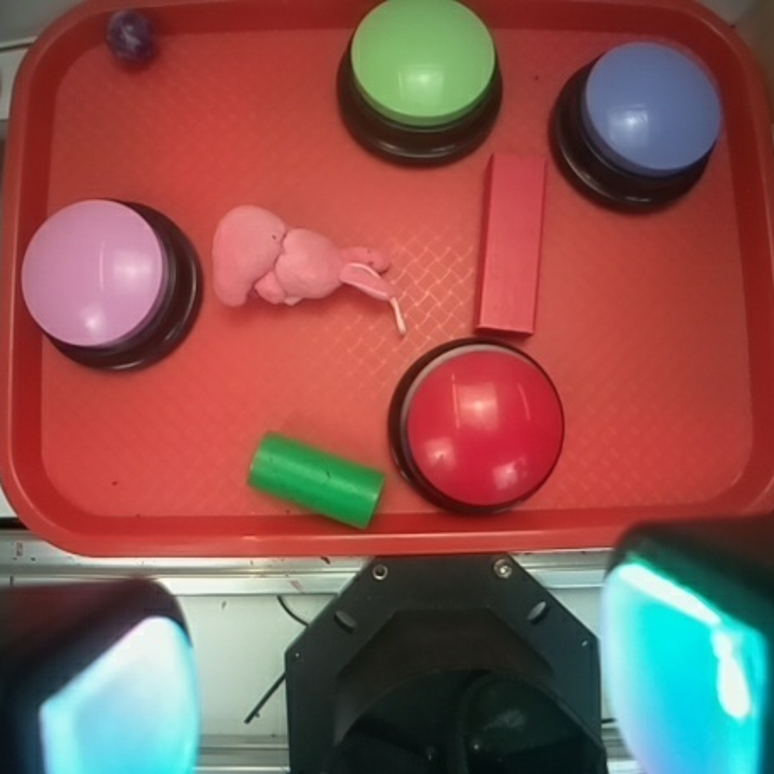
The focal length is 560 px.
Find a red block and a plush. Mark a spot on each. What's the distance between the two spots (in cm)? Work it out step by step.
Red block: at (511, 242), depth ≈ 27.6 cm
Plush: at (294, 267), depth ≈ 25.2 cm
Gap across the image ≈ 10.5 cm
Depth gap = 27.6 − 25.2 = 2.4 cm
Distance = √(gap across the image² + depth gap²) = √(10.5² + 2.4²) = 10.8 cm
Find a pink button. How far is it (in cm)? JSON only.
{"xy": [105, 281], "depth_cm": 25.3}
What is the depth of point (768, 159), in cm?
28.5
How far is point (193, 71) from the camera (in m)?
0.294
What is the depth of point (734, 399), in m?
0.290
